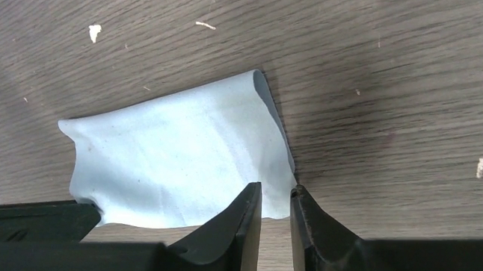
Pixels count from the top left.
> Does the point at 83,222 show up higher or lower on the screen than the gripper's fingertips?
lower
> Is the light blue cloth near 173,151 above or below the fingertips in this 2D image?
above
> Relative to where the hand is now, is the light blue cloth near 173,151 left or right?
left
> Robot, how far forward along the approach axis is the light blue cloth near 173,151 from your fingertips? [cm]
around 2.8 centimeters
